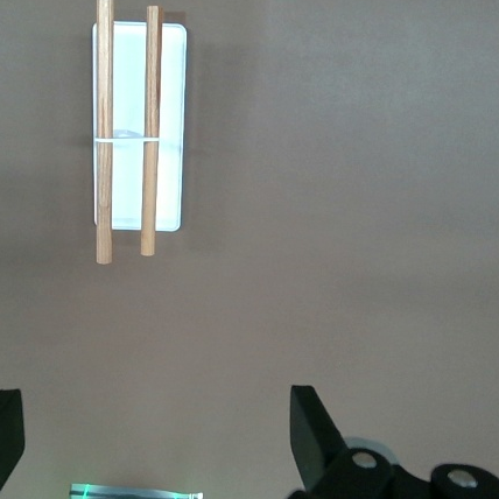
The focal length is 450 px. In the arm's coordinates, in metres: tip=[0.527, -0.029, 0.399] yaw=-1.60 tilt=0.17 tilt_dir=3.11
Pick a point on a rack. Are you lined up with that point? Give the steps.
Rack: pixel (173, 116)
Where the gripper would land: (178, 193)
Offset right in the image: about -0.004 m
Offset up in the image: about 0.091 m
Image right, in the arm's axes = (cos(yaw), sin(yaw)) = (cos(-1.60), sin(-1.60)) = (-0.029, -1.000)
Image up, in the arm's axes = (-sin(yaw), cos(yaw)) = (1.000, -0.029)
Move = offset right * image right + offset up * image up = -0.004 * (-0.029, -1.000) + 0.091 * (1.000, -0.029) = (0.091, 0.001) m
New position = tip + move = (0.527, -0.029) + (0.091, 0.001) = (0.618, -0.028) m
Distance to move = sqrt(0.091^2 + 0.001^2) = 0.091 m
Lined up (within 0.02 m)? 0.091 >= 0.02, so no
